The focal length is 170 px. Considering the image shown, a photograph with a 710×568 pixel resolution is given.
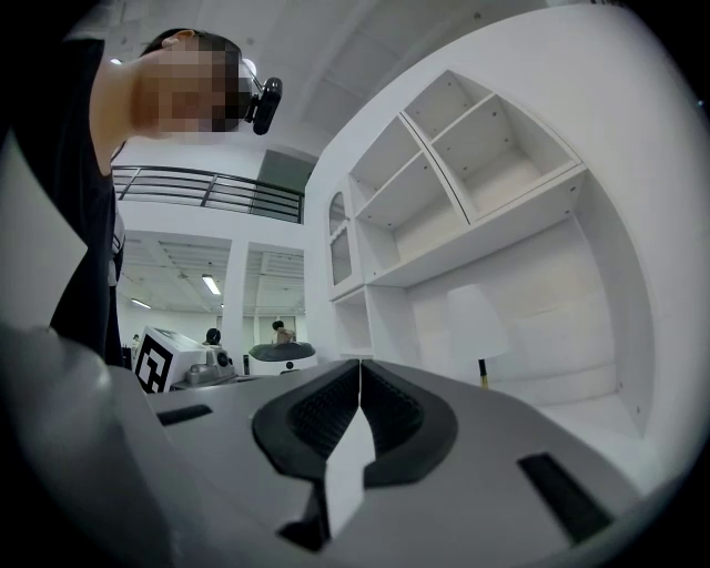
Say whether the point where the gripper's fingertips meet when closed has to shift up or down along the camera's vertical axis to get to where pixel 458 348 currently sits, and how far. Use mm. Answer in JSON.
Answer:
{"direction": "down", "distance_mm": 115}

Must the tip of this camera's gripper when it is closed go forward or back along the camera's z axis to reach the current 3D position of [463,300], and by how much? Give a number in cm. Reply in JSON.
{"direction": "forward", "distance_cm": 25.6}

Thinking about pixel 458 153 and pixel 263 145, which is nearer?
pixel 458 153

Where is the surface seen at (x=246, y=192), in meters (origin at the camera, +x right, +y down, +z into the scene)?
(-1.890, -1.466, 2.310)

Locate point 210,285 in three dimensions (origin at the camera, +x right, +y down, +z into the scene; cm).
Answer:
(-303.8, 11.9, 274.3)

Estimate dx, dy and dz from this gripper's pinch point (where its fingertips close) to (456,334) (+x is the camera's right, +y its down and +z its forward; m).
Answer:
(0.244, 0.081, 0.259)

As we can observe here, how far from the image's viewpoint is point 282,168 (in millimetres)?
3392

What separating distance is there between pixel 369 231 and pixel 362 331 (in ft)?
1.650

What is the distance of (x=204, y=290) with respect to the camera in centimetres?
341.8

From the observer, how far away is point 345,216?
2.545 ft

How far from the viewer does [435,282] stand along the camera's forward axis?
65.7 cm

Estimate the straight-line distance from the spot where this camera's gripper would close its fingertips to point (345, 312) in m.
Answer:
0.748

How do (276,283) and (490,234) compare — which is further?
(276,283)

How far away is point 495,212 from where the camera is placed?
281mm

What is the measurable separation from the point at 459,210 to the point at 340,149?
6.229 feet

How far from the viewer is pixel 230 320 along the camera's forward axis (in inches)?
61.62

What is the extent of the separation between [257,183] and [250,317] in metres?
4.499

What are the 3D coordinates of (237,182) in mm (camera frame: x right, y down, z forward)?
(-2062, -1652, 2234)

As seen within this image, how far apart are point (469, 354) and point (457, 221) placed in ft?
1.573

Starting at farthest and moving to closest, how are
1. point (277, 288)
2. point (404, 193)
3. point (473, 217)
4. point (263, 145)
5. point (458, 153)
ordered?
1. point (277, 288)
2. point (263, 145)
3. point (404, 193)
4. point (458, 153)
5. point (473, 217)

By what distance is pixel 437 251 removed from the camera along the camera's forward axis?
42.0 centimetres

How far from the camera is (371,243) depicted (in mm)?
722

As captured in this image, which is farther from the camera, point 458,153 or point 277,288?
point 277,288

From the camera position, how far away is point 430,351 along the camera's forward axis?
63.9 centimetres

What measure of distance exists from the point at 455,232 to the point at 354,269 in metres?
0.410

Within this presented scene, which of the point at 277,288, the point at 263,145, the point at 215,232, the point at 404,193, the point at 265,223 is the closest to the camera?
the point at 404,193

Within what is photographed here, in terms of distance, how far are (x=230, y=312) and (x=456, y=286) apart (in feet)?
6.902
